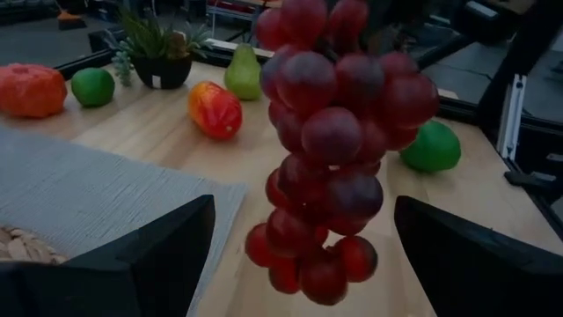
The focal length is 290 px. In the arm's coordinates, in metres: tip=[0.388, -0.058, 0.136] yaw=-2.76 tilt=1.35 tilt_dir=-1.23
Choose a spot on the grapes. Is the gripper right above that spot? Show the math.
Grapes: pixel (334, 140)
Where the gripper would land: (309, 210)
Error right in the image ≈ 0.001 m
Error up in the image ≈ -0.003 m
Image right, in the arm's axes = (cos(yaw), sin(yaw)) = (cos(-2.76), sin(-2.76)) = (-0.928, -0.372)
Image up, in the arm's axes = (-sin(yaw), cos(yaw)) = (0.372, -0.928)
Move = error right * image right + error up * image up = 0.001 * (-0.928, -0.372) + (-0.003) * (0.372, -0.928) = (-0.002, 0.002) m
Target = tip + move = (0.388, -0.058) + (-0.002, 0.002) = (0.386, -0.056) m
Length of the move = sqrt((-0.002)^2 + 0.002^2) = 0.003 m
Lined up (within 0.02 m)? 0.003 < 0.02, so yes
